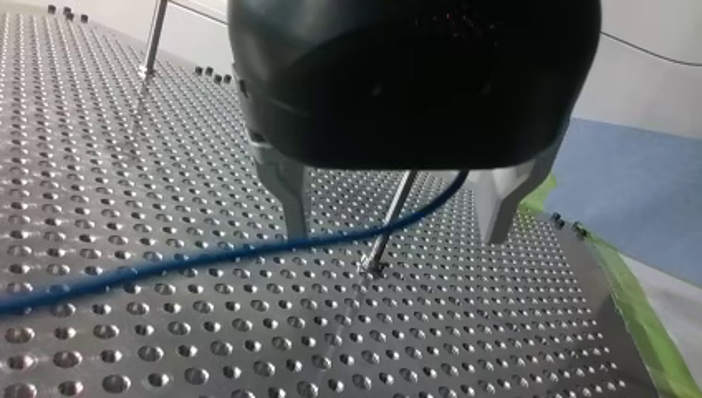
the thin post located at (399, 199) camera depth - 0.319 m.
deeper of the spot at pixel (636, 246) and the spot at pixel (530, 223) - The spot at pixel (636, 246).
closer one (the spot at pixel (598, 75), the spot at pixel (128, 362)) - The spot at pixel (128, 362).
